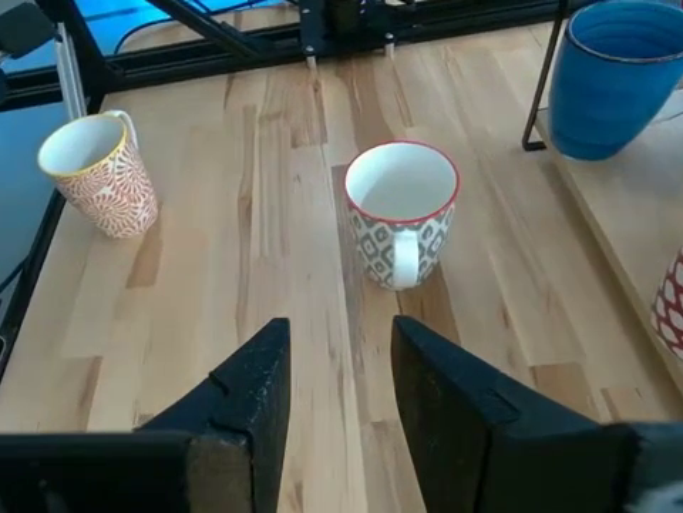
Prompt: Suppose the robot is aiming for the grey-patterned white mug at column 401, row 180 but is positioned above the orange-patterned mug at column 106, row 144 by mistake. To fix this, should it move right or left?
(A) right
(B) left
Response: A

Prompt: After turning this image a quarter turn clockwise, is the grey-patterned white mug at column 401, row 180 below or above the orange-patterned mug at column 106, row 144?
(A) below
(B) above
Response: A

